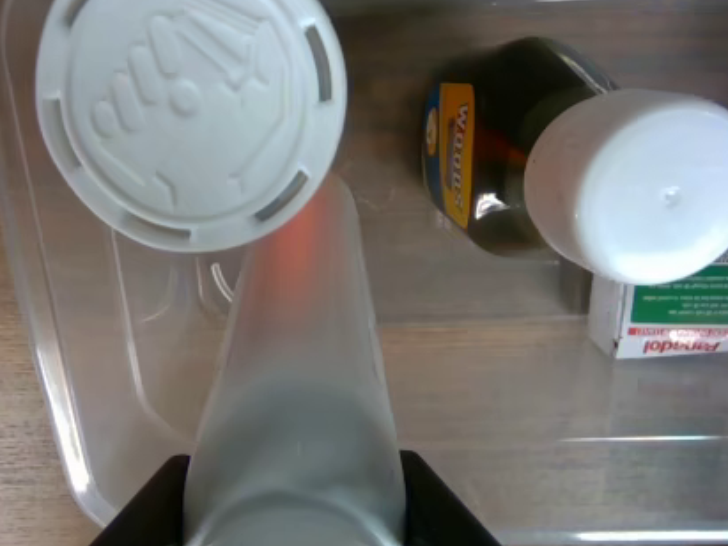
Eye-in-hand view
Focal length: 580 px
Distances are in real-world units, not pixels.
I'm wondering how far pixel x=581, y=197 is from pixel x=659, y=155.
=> about 0.012 m
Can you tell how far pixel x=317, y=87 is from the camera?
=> about 0.061 m
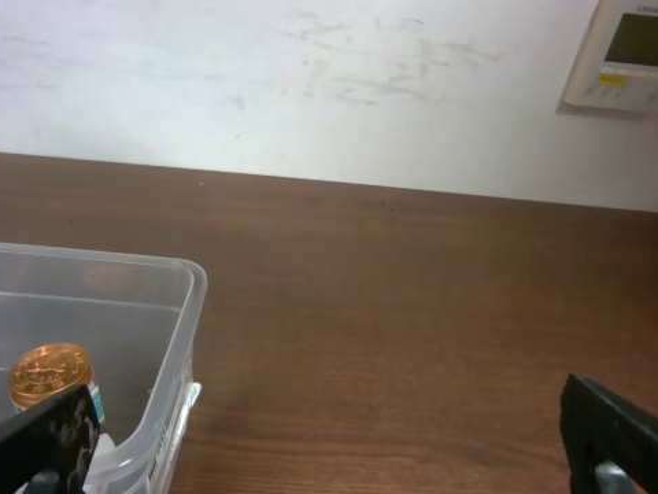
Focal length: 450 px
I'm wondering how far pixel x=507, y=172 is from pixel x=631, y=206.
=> about 0.203 m
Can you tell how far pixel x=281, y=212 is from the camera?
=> about 0.534 m
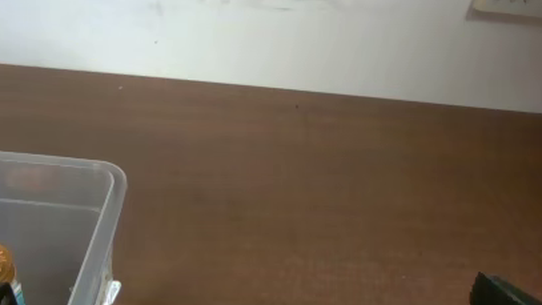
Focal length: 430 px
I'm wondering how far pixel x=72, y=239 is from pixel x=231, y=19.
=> about 0.392 m
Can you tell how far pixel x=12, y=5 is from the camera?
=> about 0.531 m
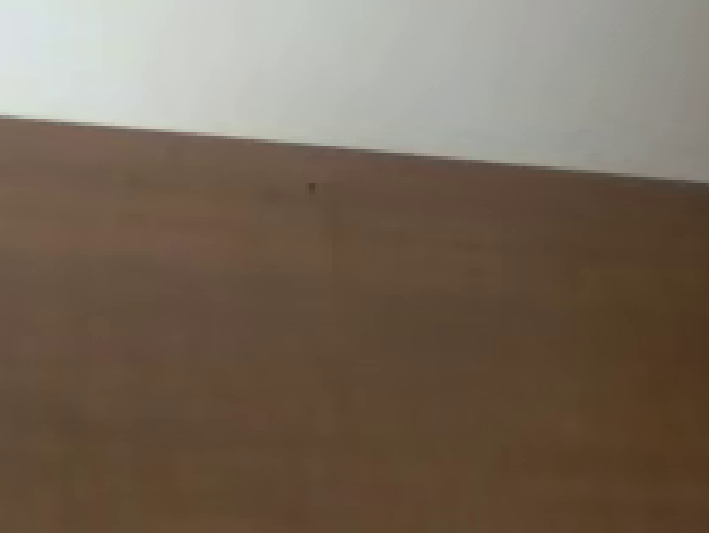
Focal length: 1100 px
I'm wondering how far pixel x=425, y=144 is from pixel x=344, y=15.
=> about 0.092 m
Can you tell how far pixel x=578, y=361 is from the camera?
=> about 0.499 m
